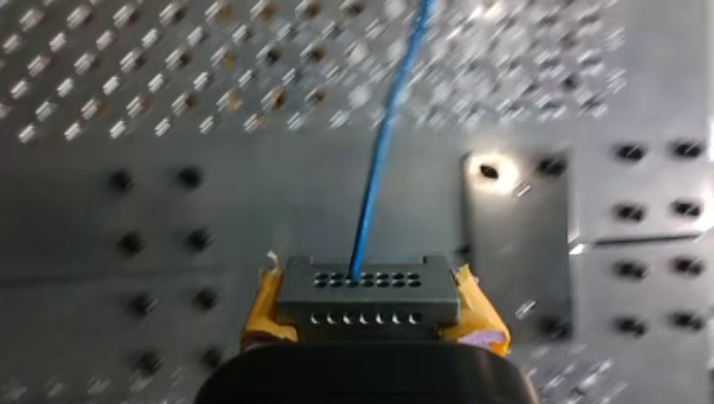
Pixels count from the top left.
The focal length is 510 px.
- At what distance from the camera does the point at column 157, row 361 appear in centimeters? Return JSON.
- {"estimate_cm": 24.6}
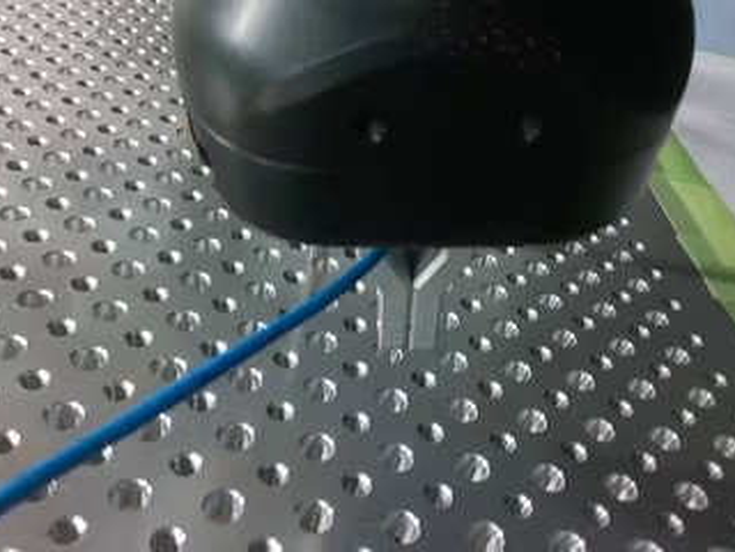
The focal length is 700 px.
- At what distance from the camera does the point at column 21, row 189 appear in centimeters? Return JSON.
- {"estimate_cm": 23.4}
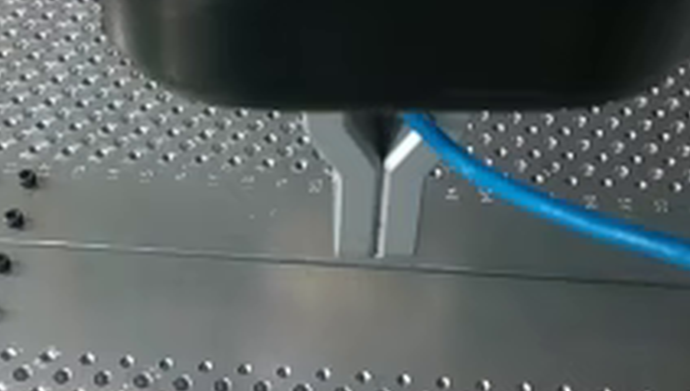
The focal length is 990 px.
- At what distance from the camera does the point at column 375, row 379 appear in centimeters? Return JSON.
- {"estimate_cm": 49.6}
